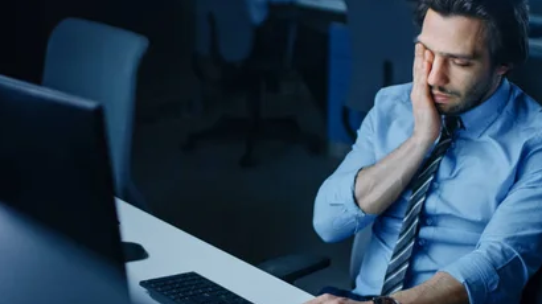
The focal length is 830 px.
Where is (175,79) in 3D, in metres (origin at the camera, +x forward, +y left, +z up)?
(5.08, 0.59, 0.44)

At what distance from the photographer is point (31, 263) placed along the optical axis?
1.11m

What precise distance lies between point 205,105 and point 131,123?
3.27m

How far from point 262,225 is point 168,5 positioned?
1.92m

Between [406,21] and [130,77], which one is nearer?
[130,77]

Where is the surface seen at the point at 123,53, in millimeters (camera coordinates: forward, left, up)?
(2040, 363, 242)

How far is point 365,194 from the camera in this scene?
1594 millimetres

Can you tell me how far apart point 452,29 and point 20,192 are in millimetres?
832

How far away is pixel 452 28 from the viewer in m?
1.53

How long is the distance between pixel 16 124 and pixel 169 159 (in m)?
3.24

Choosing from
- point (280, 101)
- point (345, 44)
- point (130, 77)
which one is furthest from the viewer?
point (280, 101)

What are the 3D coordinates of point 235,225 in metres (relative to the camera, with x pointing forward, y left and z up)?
(3.48, 0.15, -0.31)

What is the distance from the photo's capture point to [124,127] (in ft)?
6.60

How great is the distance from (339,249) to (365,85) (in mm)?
656

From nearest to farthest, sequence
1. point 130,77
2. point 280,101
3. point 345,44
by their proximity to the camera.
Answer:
point 130,77
point 345,44
point 280,101

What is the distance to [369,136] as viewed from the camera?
1.71 meters

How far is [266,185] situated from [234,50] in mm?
679

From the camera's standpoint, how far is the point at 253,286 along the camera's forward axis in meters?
1.40

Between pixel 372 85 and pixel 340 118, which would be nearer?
pixel 372 85

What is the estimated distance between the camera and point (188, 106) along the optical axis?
520cm

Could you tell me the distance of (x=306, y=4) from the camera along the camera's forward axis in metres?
4.25

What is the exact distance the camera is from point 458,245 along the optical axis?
156cm

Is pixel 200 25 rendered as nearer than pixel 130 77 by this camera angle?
No
